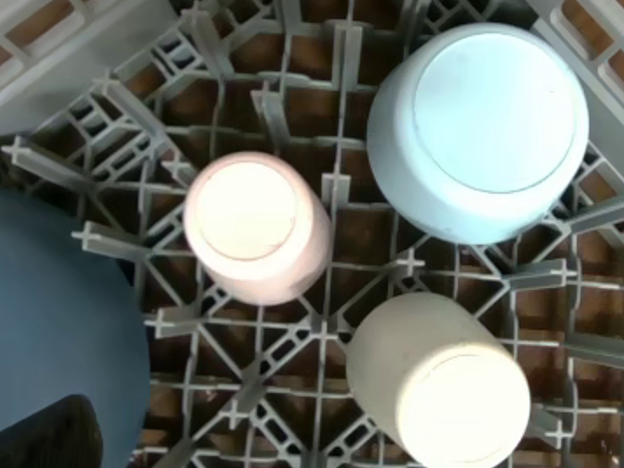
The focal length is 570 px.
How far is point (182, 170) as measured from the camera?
0.929ft

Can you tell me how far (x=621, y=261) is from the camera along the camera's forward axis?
343mm

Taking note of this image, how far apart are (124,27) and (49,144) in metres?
0.09

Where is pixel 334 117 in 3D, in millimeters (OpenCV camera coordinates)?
(15, -73, 359)

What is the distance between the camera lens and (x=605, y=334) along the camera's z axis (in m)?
0.34

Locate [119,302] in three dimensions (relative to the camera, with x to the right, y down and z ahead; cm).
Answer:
(-9.4, 3.4, 29.1)

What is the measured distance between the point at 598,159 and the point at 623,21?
100mm

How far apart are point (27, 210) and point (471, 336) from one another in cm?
21.9

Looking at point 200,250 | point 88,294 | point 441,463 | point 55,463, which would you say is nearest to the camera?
point 55,463

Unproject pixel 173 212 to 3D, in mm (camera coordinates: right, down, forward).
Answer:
(-81, -13, 347)

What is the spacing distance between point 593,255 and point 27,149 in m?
0.33

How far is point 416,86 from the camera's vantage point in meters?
0.27

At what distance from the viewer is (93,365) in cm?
26.5

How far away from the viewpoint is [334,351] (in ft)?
1.11

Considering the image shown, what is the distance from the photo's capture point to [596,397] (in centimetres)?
33.7

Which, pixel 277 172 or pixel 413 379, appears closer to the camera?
pixel 413 379

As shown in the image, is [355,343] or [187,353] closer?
[355,343]

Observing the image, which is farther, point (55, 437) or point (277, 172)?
point (277, 172)

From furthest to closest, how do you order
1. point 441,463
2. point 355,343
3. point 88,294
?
point 355,343, point 88,294, point 441,463

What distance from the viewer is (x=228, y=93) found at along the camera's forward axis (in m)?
0.36

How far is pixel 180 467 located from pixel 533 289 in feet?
0.73

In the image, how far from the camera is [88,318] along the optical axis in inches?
10.68
